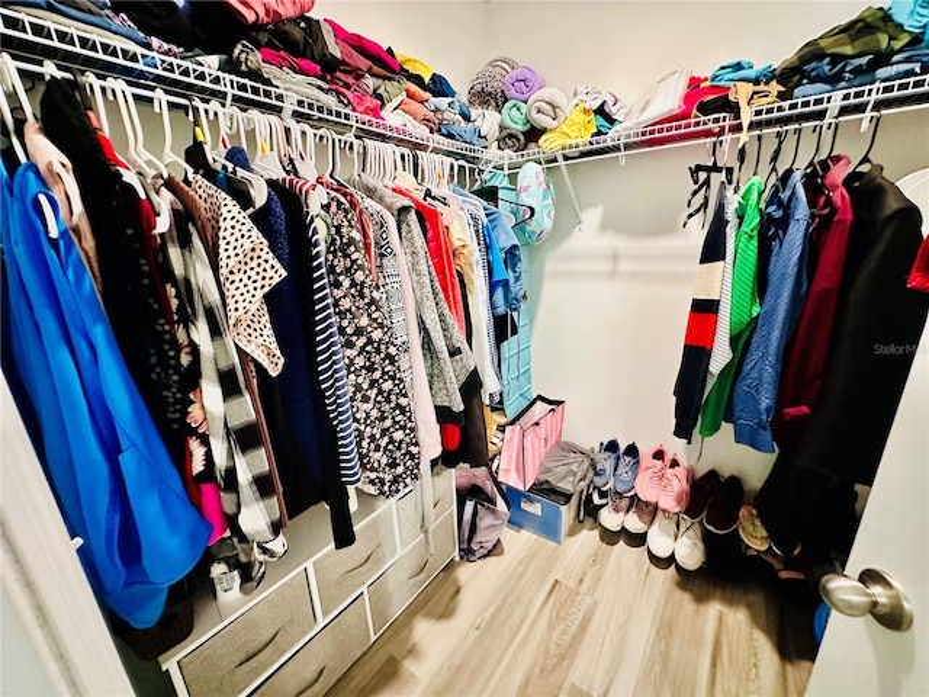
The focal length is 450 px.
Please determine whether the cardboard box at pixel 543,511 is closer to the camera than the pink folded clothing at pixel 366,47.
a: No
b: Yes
a
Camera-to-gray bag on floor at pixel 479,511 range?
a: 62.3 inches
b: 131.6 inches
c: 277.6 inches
a
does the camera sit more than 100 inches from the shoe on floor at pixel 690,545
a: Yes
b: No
b
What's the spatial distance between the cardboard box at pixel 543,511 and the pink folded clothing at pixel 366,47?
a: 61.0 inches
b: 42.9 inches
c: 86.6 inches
a
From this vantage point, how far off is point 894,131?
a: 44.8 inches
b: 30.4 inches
a
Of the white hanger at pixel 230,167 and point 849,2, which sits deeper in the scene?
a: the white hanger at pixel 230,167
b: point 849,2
b
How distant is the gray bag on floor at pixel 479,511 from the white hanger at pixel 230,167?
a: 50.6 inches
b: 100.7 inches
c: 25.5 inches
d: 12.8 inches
a
